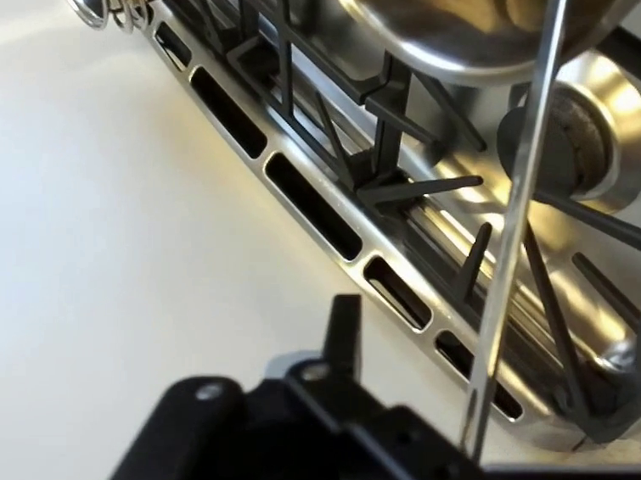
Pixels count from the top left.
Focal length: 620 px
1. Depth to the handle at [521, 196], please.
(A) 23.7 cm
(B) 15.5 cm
(B)
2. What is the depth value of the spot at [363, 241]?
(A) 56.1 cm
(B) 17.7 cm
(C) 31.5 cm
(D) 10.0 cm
(A)
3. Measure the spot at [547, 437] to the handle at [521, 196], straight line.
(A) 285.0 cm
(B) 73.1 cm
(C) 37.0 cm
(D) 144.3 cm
(C)
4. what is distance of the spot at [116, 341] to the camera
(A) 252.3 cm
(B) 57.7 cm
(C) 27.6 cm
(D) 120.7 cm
(B)
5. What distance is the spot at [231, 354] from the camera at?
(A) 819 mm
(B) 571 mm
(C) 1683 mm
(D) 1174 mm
(B)
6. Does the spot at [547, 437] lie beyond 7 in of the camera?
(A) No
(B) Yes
(B)
